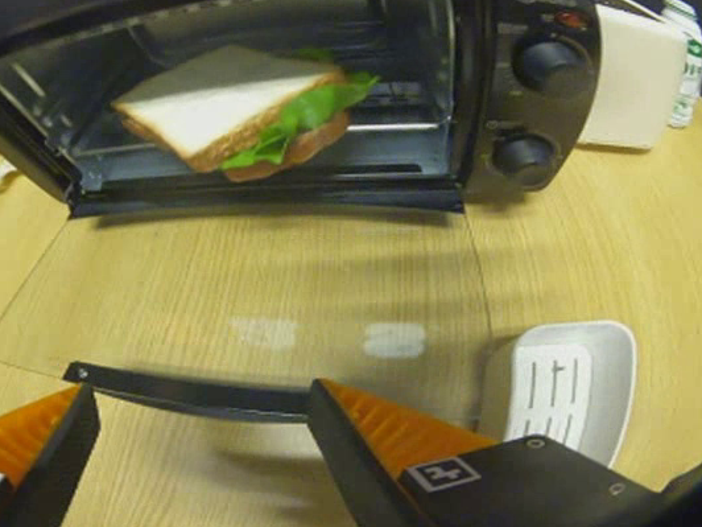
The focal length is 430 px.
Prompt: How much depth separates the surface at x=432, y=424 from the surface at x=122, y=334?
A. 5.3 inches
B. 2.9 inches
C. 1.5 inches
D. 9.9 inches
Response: A

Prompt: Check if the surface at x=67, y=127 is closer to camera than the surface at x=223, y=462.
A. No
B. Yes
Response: A

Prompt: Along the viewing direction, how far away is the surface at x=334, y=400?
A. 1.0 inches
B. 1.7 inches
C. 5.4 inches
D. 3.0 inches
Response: C

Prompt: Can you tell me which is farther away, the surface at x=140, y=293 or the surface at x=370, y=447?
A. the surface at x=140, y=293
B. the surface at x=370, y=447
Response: A

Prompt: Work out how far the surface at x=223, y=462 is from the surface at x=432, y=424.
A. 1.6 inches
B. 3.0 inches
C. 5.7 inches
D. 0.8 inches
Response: C

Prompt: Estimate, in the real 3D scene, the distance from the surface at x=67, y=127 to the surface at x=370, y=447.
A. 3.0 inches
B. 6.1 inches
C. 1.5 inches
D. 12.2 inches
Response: D

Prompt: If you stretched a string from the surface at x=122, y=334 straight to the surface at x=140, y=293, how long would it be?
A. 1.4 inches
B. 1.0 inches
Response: A

